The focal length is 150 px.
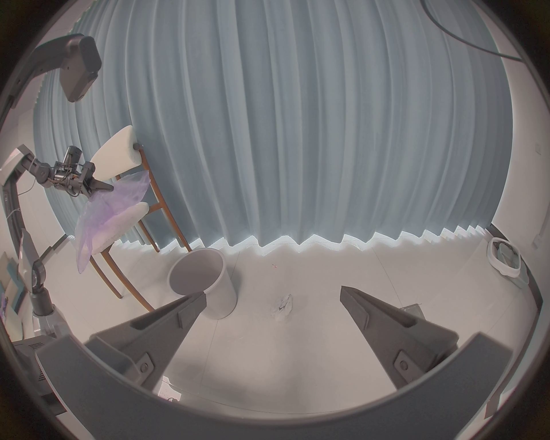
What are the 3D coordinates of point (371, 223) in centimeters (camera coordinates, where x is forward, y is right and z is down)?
(78.3, 58.1, 1.4)

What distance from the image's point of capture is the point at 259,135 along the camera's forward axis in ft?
1.901

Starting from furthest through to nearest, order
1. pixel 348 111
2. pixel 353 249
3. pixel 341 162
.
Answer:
pixel 353 249 > pixel 341 162 > pixel 348 111

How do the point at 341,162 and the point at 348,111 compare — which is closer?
the point at 348,111

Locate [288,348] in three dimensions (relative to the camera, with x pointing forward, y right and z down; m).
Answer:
(0.421, 0.050, 0.452)

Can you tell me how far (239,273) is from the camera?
709 mm

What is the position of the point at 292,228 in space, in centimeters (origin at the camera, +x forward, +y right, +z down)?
(83.8, 10.8, 4.3)

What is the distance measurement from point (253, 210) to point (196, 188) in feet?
1.084

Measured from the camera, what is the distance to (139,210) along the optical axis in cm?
49.9

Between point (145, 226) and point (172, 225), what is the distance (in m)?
0.309

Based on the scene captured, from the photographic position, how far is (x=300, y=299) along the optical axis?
1.916 ft

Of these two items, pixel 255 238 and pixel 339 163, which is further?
pixel 255 238

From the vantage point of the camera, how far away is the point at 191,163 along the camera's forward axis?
649 millimetres

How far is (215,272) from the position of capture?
0.619 metres

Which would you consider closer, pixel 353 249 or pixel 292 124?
pixel 292 124

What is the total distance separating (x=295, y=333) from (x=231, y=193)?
68.9 cm

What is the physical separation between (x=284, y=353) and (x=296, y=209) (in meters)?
0.639

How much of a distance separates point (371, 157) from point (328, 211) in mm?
343

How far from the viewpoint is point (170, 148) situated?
56.4 cm

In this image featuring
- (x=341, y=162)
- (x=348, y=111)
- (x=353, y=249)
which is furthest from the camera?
(x=353, y=249)

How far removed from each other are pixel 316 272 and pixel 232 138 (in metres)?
0.738

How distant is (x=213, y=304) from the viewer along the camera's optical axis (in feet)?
1.512

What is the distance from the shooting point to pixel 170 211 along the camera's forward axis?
0.692m
